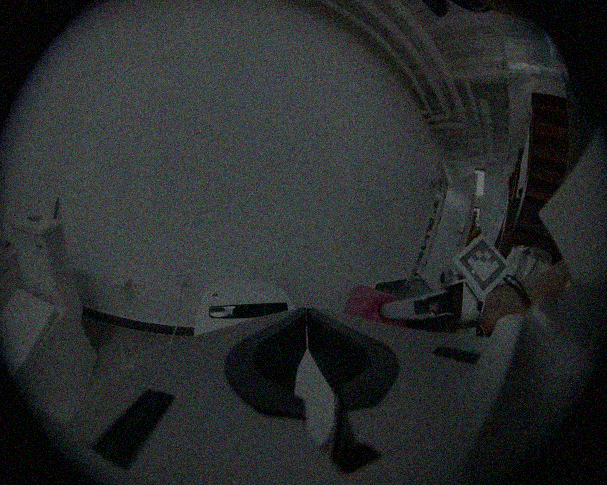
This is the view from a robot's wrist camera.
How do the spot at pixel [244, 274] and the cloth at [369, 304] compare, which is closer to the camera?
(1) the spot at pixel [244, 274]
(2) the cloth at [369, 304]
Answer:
2
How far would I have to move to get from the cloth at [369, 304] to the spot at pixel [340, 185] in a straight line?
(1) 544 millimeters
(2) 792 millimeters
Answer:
2
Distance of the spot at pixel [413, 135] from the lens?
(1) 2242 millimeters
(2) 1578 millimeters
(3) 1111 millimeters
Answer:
3
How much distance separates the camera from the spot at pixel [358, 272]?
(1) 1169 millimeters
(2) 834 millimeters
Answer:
1
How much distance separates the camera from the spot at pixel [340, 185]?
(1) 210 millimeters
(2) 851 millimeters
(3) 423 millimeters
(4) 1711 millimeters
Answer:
2
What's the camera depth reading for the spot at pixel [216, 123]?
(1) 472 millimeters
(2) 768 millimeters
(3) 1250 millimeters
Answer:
1
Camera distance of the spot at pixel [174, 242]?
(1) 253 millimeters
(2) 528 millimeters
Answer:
2
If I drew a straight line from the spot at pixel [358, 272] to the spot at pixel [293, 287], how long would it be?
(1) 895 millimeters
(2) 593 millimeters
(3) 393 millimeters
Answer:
2
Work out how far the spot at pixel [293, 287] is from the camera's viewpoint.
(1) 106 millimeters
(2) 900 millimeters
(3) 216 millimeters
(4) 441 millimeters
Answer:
2
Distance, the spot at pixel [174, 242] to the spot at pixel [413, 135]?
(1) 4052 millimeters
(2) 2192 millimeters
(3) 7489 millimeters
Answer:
2
